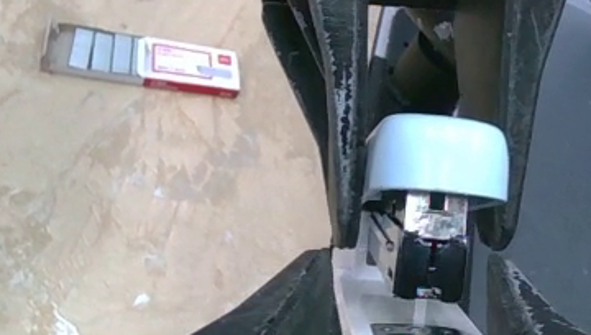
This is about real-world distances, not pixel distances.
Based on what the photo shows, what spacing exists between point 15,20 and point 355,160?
1.463 ft

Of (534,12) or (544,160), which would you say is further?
(544,160)

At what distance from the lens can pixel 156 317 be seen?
45.4cm

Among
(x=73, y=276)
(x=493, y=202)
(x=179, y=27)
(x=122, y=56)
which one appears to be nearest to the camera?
(x=493, y=202)

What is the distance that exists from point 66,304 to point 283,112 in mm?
216

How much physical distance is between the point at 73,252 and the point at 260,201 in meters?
0.126

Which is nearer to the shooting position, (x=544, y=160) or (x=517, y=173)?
(x=517, y=173)

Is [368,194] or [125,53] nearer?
[368,194]

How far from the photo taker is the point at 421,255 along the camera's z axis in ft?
0.461

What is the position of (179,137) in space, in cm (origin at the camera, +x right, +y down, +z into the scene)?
(-7.9, -2.2, 52.9)

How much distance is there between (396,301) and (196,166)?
0.380m

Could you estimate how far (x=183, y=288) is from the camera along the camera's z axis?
46.9 cm

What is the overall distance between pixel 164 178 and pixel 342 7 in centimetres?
37.3

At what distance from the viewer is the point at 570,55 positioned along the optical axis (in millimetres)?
745

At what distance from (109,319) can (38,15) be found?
232 millimetres

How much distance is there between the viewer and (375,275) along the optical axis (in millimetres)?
159

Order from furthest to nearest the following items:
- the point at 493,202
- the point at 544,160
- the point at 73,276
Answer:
1. the point at 544,160
2. the point at 73,276
3. the point at 493,202

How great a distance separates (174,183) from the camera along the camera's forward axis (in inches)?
19.99

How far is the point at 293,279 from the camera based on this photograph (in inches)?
4.98

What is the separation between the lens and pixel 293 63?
0.627 ft

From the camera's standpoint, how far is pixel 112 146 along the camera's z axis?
0.508 metres

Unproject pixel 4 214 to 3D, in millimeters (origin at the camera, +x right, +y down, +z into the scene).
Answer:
(-167, 27, 460)

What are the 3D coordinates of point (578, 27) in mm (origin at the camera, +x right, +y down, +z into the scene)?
(332, -167, 784)
